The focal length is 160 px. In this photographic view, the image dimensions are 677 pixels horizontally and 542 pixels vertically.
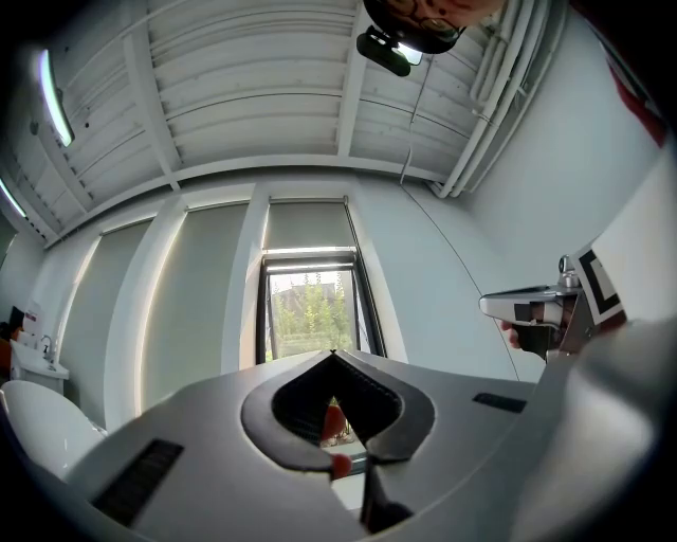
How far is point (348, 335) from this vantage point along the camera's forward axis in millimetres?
1255

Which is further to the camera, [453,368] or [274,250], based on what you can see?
[274,250]

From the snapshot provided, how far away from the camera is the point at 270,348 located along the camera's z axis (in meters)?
1.094

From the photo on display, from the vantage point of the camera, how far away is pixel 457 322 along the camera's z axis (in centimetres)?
80.3

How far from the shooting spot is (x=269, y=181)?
4.112ft

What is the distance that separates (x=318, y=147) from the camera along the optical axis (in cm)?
130.6

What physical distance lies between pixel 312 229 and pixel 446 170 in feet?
6.110

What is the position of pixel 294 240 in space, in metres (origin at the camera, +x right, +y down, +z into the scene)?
(-0.327, -0.237, 1.209)

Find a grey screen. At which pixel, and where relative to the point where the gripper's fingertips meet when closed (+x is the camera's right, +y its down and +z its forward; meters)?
(308,226), offset (-0.247, -0.435, 1.198)

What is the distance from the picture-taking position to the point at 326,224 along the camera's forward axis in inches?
52.73

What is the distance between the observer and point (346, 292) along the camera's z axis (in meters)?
1.302

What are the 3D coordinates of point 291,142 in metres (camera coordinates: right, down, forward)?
(-0.420, -1.199, 1.221)

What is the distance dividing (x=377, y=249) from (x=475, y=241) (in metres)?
1.158

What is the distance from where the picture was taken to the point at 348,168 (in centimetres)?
153.5

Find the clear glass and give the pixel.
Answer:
(309, 319)

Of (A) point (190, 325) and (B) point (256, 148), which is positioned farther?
(B) point (256, 148)

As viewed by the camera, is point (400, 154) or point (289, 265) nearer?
point (289, 265)

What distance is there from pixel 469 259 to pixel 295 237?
144.9 centimetres

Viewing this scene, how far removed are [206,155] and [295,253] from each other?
139.7 cm
